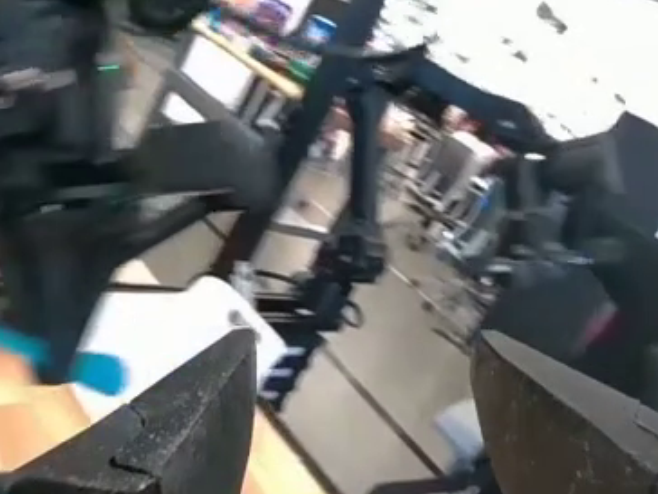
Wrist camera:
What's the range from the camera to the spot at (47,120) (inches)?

about 8.7 inches

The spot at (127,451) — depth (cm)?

about 6.2 centimetres

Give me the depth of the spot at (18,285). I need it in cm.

about 24.3 centimetres

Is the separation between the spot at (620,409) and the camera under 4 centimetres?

nope

